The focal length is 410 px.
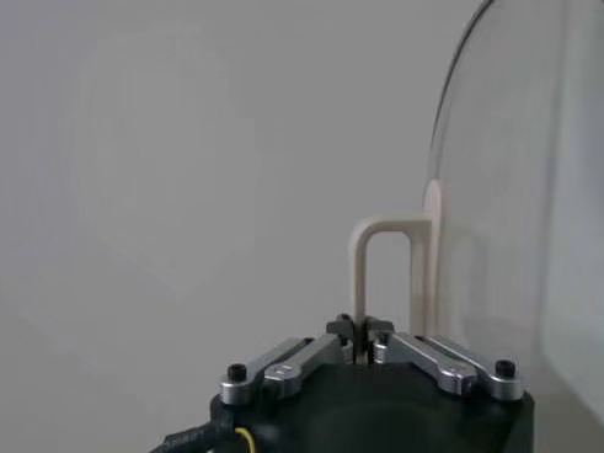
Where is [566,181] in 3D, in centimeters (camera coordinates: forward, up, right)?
(44.7, 5.3, 31.1)

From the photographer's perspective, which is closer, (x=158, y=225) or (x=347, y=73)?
(x=347, y=73)

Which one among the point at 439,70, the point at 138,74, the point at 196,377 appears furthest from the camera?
the point at 196,377

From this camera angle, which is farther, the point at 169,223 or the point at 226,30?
the point at 169,223

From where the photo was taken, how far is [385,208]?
521mm

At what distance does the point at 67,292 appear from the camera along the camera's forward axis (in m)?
0.606

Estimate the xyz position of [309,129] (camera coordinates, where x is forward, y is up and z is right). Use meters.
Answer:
(0.523, 0.124, 0.011)

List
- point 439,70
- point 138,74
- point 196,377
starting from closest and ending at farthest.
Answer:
1. point 439,70
2. point 138,74
3. point 196,377

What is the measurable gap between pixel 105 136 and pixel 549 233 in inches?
23.56

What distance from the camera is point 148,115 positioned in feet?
1.815

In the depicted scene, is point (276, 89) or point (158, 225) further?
point (158, 225)

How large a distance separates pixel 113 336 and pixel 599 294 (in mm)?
619

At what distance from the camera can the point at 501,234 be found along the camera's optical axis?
0.504 metres

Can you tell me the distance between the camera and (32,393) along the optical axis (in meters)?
0.637

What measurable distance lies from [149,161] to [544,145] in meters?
0.514

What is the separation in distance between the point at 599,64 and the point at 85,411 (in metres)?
0.804

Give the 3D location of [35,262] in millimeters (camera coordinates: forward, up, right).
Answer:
(605, -52, -378)

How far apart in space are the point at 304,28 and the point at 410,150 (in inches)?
7.95

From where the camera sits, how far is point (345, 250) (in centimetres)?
53.7

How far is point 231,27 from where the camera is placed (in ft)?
1.706

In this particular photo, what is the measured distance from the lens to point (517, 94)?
18.85 inches

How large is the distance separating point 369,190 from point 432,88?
149 mm

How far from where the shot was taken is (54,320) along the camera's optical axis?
616mm
